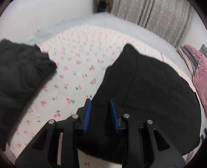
From the lens, the large black garment at x=155, y=97 is about 181 mm away.
The camera depth at the cherry-print sheet at x=77, y=61 is 245 mm.
Measured from the camera, the farther of the surface at x=112, y=134 and the surface at x=103, y=60 is the surface at x=103, y=60.
Measured from the camera, the surface at x=130, y=94 is 171 mm away.
Of the two, the surface at x=138, y=123 and the surface at x=144, y=57, the one nearest the camera is the surface at x=138, y=123.
Out of the surface at x=94, y=66 and the surface at x=107, y=37, closest to the camera is the surface at x=94, y=66.
